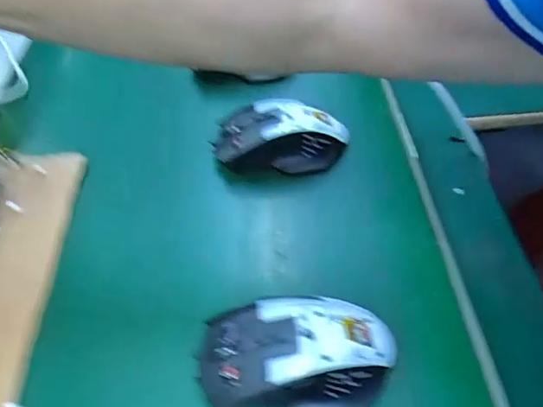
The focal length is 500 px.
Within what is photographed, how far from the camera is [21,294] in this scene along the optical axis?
0.371 metres

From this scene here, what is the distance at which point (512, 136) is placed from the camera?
1.553ft

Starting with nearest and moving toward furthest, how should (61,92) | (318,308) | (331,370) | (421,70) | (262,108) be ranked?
(421,70) → (331,370) → (318,308) → (262,108) → (61,92)

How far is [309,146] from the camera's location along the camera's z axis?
422 millimetres

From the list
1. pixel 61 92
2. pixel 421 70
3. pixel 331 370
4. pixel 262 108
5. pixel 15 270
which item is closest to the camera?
pixel 421 70

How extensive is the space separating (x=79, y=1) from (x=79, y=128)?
346 mm

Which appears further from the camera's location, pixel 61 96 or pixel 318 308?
pixel 61 96

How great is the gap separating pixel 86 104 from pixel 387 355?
0.425 m

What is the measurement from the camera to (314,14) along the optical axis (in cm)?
24.0

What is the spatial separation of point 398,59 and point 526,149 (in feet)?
1.017

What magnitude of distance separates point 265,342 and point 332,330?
41 mm

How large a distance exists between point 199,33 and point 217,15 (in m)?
0.015

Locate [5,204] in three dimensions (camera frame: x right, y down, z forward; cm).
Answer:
(-21.3, 0.1, 40.9)

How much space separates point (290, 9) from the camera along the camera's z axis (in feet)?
0.795

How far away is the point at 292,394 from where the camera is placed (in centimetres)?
27.4

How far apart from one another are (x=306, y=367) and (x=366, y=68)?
0.163m

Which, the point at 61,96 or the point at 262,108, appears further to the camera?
the point at 61,96

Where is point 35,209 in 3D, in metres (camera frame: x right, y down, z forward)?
(-0.192, 0.005, 0.413)

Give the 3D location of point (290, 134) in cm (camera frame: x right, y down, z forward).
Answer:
(1.6, -5.7, 41.1)

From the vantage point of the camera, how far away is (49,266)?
0.385 m

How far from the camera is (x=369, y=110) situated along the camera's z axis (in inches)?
15.70

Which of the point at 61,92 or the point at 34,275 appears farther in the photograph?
the point at 61,92

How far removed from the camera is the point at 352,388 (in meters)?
0.283
